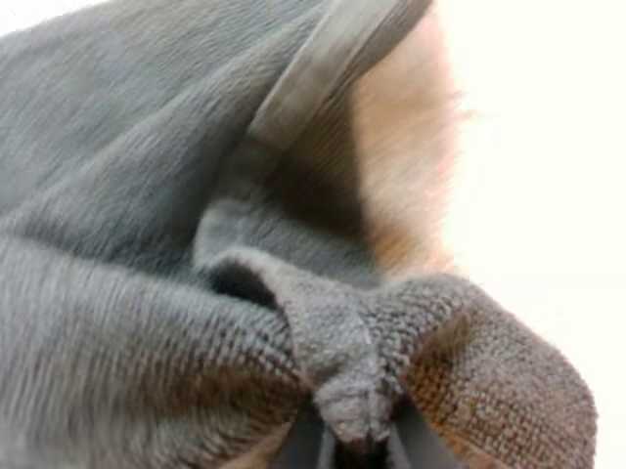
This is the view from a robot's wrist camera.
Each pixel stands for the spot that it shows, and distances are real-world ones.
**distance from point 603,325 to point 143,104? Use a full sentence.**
Point 603,325 and point 143,104 sit about 16.0 centimetres from each other.

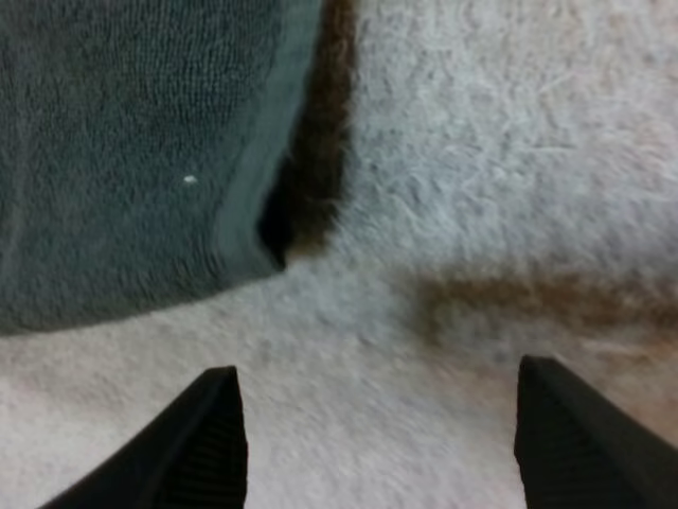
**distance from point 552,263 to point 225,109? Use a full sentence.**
Point 552,263 and point 225,109 sit about 9.9 centimetres from each other.

